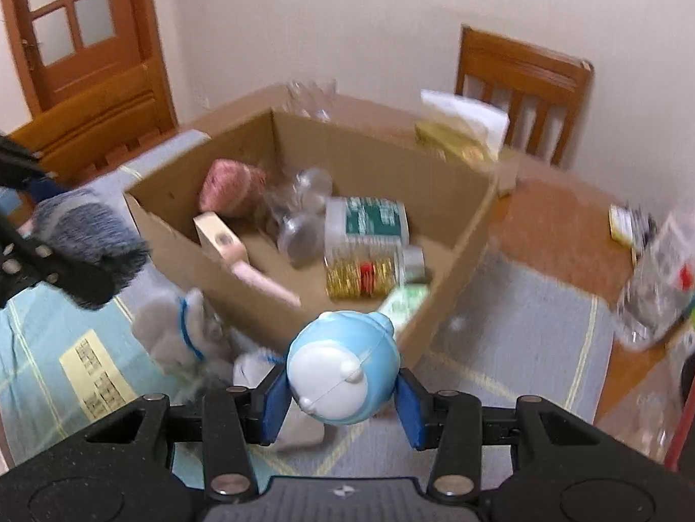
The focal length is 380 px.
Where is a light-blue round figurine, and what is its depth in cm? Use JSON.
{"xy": [343, 361], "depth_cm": 11.0}
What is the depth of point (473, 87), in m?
0.960
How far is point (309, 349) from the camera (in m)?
0.113
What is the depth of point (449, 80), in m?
1.041
